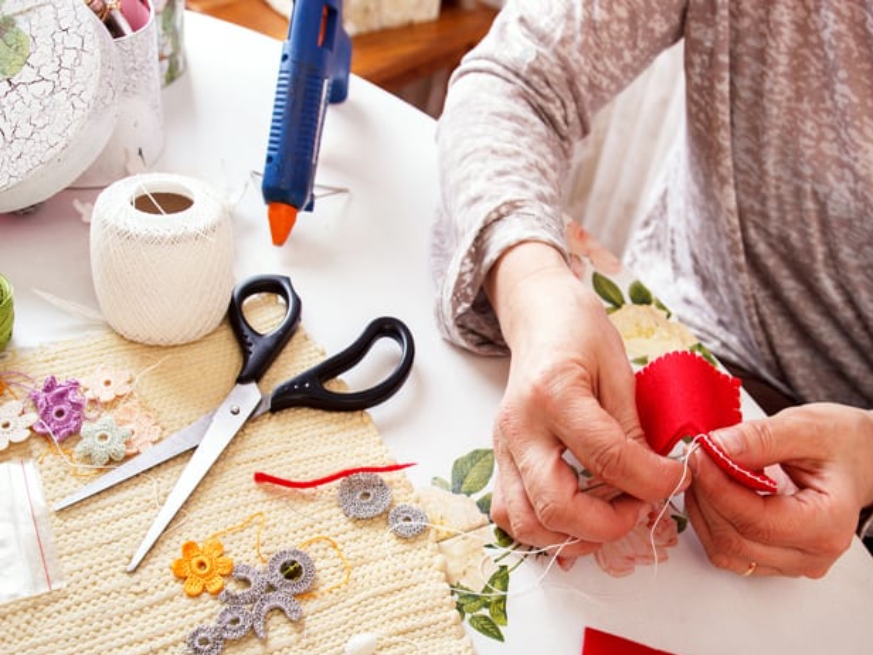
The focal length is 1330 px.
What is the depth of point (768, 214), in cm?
86.3
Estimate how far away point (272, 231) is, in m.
0.759
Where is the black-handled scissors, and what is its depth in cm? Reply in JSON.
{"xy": [255, 400], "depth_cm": 67.4}
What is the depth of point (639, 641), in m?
0.644
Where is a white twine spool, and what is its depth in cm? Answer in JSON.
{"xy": [162, 258], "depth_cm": 65.4}
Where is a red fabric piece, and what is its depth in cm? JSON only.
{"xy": [692, 409], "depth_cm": 65.6}
